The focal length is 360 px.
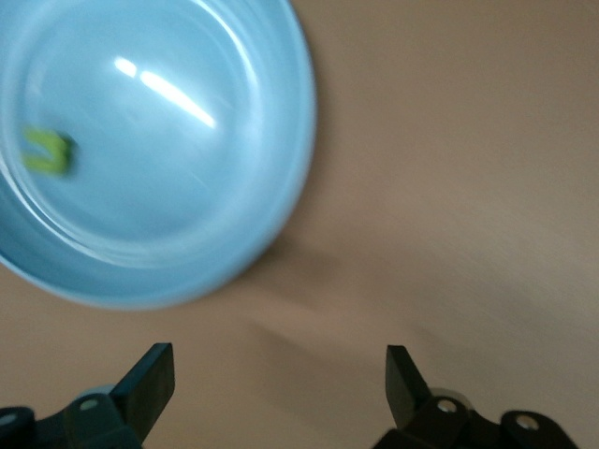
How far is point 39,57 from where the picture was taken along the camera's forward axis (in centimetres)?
18.8

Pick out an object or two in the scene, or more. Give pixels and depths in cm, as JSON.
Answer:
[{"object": "small green letter", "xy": [62, 153], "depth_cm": 18.9}]

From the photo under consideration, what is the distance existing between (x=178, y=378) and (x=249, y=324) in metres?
0.056

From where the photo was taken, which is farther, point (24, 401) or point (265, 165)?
point (24, 401)

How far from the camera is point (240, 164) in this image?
0.189 meters

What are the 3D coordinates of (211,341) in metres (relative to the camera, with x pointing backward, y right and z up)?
(-0.211, -0.053, -0.066)

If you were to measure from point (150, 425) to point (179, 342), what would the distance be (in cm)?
8.5

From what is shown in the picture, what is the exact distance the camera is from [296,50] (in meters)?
0.165

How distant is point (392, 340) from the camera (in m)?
0.206

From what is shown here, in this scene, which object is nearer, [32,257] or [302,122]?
[302,122]

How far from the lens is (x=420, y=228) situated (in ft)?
0.643

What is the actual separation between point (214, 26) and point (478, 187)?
0.159m

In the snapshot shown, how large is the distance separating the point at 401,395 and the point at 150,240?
14.7 cm

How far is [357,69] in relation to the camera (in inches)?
7.31

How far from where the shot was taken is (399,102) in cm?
18.7

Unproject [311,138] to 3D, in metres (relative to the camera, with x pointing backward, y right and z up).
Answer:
(-0.175, 0.004, 0.043)

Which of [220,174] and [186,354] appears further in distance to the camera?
[186,354]

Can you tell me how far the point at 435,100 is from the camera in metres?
0.186
